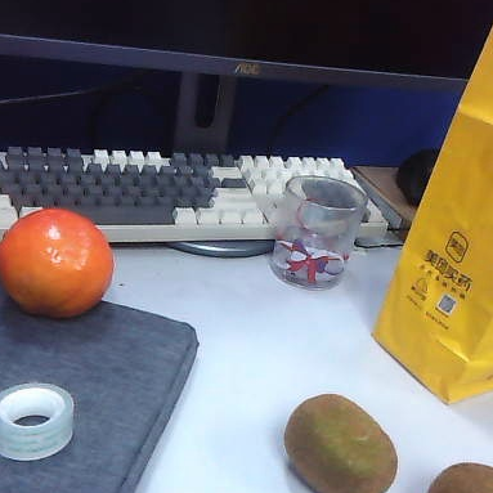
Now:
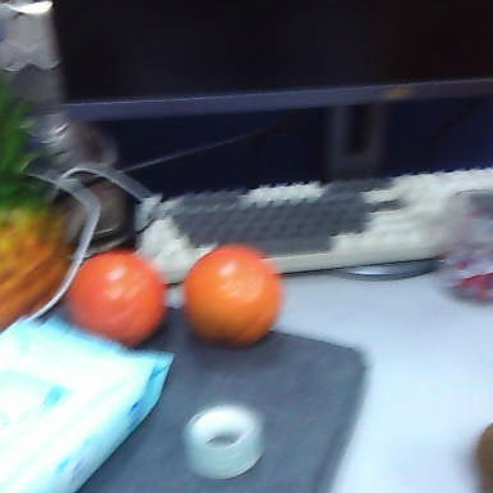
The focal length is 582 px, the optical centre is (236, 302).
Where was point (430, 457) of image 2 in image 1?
[248, 434]
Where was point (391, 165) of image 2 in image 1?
[236, 143]
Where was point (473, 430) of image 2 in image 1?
[288, 408]
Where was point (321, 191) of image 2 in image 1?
[165, 160]
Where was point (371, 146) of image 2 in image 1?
[218, 120]
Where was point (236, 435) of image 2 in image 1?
[48, 414]
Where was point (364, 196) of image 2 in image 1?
[209, 171]
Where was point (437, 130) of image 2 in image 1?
[282, 114]
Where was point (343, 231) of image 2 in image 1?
[184, 204]
